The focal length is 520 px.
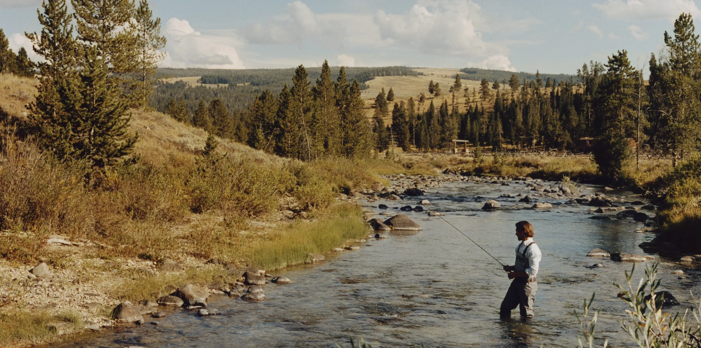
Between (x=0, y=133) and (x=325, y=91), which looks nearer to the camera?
(x=0, y=133)

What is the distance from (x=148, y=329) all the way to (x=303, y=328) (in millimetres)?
2873

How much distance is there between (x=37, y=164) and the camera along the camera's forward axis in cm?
1462

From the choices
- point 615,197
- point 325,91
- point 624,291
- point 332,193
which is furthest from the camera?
point 325,91

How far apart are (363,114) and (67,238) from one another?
202 ft

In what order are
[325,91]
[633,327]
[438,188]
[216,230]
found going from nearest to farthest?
1. [633,327]
2. [216,230]
3. [438,188]
4. [325,91]

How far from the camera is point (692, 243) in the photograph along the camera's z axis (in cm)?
1808

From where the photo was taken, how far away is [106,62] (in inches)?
1222

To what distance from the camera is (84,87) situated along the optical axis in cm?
1858

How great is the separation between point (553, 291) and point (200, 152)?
89.3 feet

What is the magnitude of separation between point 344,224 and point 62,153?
421 inches

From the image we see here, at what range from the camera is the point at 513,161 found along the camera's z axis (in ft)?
228

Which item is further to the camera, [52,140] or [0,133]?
[0,133]

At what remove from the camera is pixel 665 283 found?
44.3 ft

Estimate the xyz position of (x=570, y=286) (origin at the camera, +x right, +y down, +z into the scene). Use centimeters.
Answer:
(572, 293, 1355)

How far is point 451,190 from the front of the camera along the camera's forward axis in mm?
44125

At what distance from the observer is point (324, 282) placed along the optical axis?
1388 cm

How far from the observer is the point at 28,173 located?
1343 centimetres

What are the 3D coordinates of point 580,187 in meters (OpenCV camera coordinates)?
(19.31, 1.16, 43.69)

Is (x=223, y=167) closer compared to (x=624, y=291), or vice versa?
(x=624, y=291)

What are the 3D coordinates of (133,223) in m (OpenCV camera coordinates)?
(-6.25, 1.42, 15.01)

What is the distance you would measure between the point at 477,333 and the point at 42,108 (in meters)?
17.8

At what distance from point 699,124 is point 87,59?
4472 centimetres
